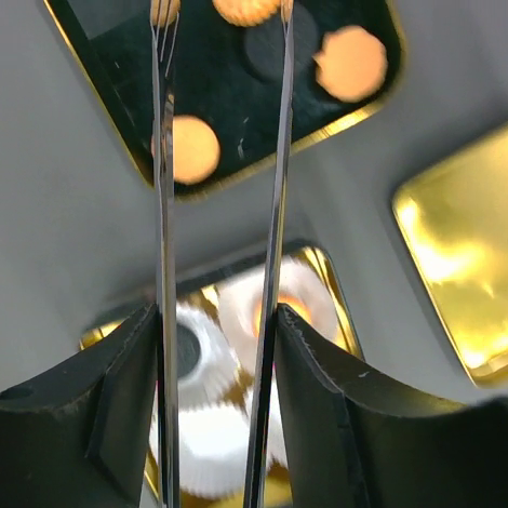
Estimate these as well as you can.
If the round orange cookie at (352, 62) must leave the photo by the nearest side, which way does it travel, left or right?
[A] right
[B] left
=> A
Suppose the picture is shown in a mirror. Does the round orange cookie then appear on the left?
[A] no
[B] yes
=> B
